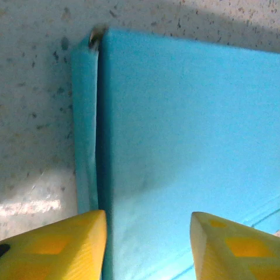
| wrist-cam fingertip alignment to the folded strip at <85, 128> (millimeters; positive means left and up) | 23, 39 |
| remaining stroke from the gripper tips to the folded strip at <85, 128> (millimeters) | 8 |
